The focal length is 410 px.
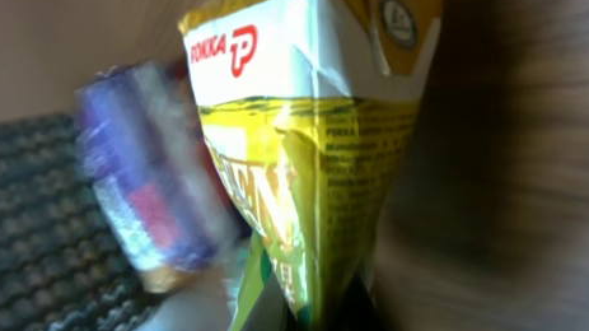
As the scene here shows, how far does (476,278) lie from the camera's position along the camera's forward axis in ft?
0.43

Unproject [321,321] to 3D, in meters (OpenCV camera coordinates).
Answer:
(0.005, 0.026, 0.072)

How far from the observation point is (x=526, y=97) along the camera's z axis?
3.77 inches

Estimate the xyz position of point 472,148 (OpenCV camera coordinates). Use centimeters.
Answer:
(5.0, -0.5, 11.4)

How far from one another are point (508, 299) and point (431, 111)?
0.06 metres

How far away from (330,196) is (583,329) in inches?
3.47

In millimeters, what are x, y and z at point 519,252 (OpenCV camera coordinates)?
(64, 25, 115)

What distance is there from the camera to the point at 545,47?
0.09 metres

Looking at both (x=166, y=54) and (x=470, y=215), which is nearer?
(x=470, y=215)

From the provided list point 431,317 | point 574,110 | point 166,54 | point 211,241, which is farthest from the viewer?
point 166,54

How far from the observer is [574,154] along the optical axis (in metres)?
0.09

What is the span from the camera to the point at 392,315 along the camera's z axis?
181 mm

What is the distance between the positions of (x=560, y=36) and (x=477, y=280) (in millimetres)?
80

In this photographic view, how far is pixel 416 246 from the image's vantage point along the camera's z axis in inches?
5.93

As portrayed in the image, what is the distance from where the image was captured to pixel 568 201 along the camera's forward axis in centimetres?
9.7

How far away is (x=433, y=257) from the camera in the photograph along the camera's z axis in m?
0.15

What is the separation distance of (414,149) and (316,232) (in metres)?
0.07

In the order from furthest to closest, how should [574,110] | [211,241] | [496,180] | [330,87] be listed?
[211,241] > [496,180] > [574,110] > [330,87]

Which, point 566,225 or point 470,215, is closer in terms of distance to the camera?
point 566,225

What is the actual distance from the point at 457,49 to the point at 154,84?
0.18 m

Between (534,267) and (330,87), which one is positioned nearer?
(330,87)

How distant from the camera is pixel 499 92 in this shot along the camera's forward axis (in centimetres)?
10.1

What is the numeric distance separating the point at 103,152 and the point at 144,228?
0.05 m
